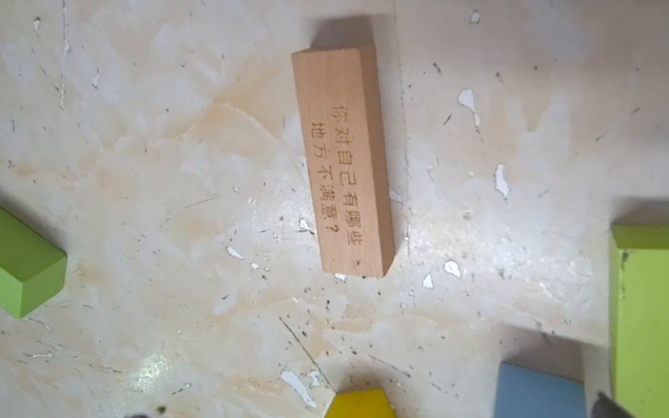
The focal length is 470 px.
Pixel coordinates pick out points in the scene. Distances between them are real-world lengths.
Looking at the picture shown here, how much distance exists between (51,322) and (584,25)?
0.982 ft

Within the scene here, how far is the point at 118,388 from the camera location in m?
0.285

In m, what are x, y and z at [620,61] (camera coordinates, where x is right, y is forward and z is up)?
(0.083, 0.128, 0.040)

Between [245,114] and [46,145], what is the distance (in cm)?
11.4

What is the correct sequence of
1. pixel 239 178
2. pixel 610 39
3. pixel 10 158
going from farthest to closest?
1. pixel 10 158
2. pixel 239 178
3. pixel 610 39

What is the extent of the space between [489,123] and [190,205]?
0.132 m

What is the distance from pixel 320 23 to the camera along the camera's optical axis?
16.1 centimetres

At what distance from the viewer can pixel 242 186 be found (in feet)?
0.653

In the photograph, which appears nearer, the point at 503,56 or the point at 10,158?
the point at 503,56

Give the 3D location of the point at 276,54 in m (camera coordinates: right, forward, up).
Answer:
(-0.021, 0.172, 0.053)

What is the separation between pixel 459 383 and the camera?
0.191 meters

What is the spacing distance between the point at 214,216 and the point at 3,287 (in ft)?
0.383

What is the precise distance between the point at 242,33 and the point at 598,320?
158mm

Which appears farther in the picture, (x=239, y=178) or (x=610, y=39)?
(x=239, y=178)

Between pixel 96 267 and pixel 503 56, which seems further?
pixel 96 267

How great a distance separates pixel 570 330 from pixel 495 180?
0.057 meters

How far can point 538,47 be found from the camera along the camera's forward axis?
5.32 inches

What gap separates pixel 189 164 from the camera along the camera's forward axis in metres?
0.206

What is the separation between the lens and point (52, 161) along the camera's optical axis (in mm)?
239

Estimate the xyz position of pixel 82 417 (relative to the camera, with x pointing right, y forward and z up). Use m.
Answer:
(-0.150, 0.311, -0.116)

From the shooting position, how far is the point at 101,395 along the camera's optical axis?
11.60 inches

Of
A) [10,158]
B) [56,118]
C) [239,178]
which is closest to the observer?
[239,178]

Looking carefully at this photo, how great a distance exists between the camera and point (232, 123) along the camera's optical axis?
19.0 centimetres
